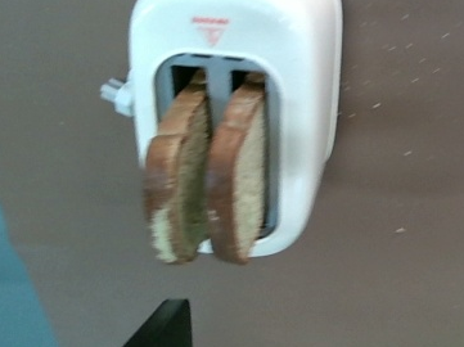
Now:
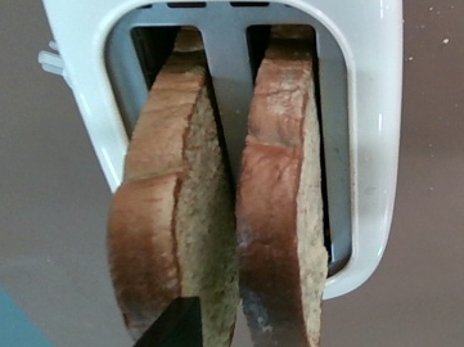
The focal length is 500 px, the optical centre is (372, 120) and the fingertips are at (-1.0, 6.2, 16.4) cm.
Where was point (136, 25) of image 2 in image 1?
[174, 64]
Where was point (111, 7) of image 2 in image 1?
[163, 53]
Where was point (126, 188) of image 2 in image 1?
[157, 138]
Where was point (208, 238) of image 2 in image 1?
[194, 183]
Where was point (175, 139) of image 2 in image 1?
[184, 120]
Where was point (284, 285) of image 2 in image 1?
[225, 196]
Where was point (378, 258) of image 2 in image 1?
[301, 227]
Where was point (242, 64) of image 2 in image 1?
[226, 91]
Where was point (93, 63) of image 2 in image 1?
[148, 82]
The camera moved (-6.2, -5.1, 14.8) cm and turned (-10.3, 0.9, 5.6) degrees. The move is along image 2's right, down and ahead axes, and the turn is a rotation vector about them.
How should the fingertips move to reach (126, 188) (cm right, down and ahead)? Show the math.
Match in image 1: (157, 138)
Lens distortion: small
Without the rotation = (157, 138) rotated by (10.3, -0.9, -5.6) degrees = (145, 69)
Shift in y = 69 - 188 = -119 px
Pixels from centre = 69 - 120 = -51 px
Depth = (focal length × move down - pixels from centre × move ahead) / shift = (500 × (-5.1) - (-51) × 14.8) / (-119) = (-2550 - (-754.8)) / (-119) = -1795.2 / (-119) = 15.1 cm
Right of the camera = (x - centre x) × depth / focal length = (126 - 372) × 15.1 / 500 = -7.4 cm
Down from the camera = (y - centre y) × depth / focal length = (188 - 120) × 15.1 / 500 = 2.1 cm
From the fingertips = (right, down, depth) - fingertips = (-7.4, 2.1, 15.1) - (-1.0, 6.2, 16.4) = (-6.4, -4.1, -1.3) cm
Between the fingers? no
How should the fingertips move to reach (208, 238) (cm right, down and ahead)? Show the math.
Match in image 1: (194, 183)
Lens distortion: small
Without the rotation = (194, 183) rotated by (10.3, -0.9, -5.6) degrees = (189, 110)
Shift in y = 110 - 238 = -128 px
Pixels from centre = 110 - 120 = -10 px
Depth = (focal length × move down - pixels from centre × move ahead) / shift = (500 × (-5.1) - (-10) × 14.8) / (-128) = (-2550 - (-148)) / (-128) = -2402 / (-128) = 18.8 cm
Right of the camera = (x - centre x) × depth / focal length = (208 - 372) × 18.8 / 500 = -6.2 cm
Down from the camera = (y - centre y) × depth / focal length = (238 - 120) × 18.8 / 500 = 4.4 cm
From the fingertips = (right, down, depth) - fingertips = (-6.2, 4.4, 18.8) - (-1.0, 6.2, 16.4) = (-5.2, -1.8, 2.4) cm
Between the fingers? no
